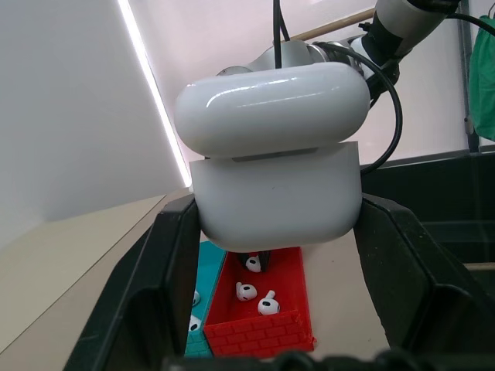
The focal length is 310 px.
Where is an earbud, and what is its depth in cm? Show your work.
Location: (268, 305)
Endpoints: (257, 307), (276, 301)
Size in pixels = sqrt((276 - 257)^2 + (307 - 301)^2) = 20 px
Real size ≈ 1.6 cm
Distance = focal length * real size / size in pixels = 310 * 1.6 / 20 = 24.8 cm
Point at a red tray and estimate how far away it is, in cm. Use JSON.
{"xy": [236, 330], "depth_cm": 21.5}
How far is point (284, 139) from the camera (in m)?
0.079
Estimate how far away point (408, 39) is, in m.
0.283
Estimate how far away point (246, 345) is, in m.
0.218
